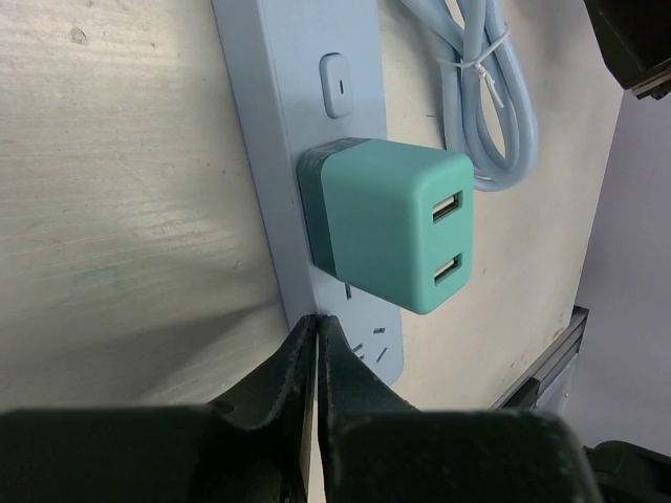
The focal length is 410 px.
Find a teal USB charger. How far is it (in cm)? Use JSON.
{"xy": [393, 223], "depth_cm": 10.1}
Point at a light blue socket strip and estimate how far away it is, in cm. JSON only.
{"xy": [275, 115], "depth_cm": 11.6}
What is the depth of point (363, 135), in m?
0.137
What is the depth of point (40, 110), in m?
0.096
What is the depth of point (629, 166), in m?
0.527
